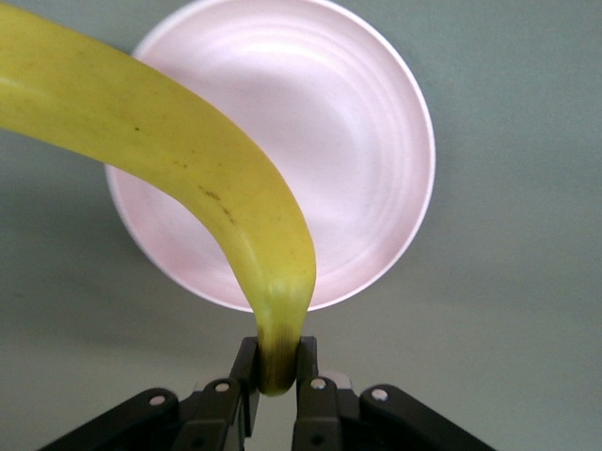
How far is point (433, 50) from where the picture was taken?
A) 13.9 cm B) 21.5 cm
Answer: B)
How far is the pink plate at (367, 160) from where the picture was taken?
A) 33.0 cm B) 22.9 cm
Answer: B)
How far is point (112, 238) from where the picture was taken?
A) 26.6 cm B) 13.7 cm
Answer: A)
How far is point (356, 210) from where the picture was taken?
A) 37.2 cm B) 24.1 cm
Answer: B)
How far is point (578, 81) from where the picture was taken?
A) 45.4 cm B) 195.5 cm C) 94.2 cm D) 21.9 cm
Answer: D)
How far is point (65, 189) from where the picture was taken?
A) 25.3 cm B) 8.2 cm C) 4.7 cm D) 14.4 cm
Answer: A)
